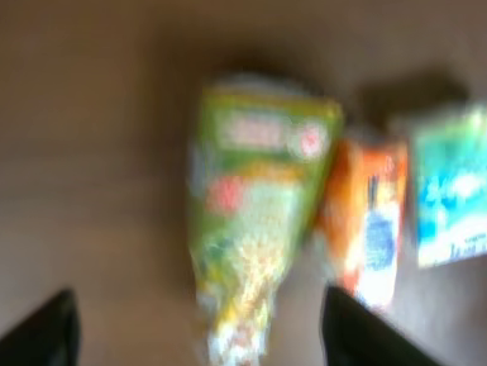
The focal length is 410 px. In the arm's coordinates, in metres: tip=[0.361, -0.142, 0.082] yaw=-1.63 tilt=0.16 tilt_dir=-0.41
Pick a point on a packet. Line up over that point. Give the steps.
Packet: at (266, 127)
Where the gripper would land: (193, 198)
Offset right in the picture: about 0.024 m
Offset up in the picture: about 0.029 m
Picture right, in the arm's axes = (cos(yaw), sin(yaw)) = (cos(-1.63), sin(-1.63)) = (-0.059, -0.998)
Picture up, in the arm's axes = (-sin(yaw), cos(yaw)) = (0.998, -0.059)
Move = offset right * picture right + offset up * picture up = 0.024 * (-0.059, -0.998) + 0.029 * (0.998, -0.059) = (0.028, -0.026) m
Goal = tip + move = (0.361, -0.142) + (0.028, -0.026) = (0.389, -0.168) m
Length of the move = sqrt(0.028^2 + (-0.026)^2) = 0.038 m
Lined up already (within 0.02 m)? 0.038 >= 0.02, so no
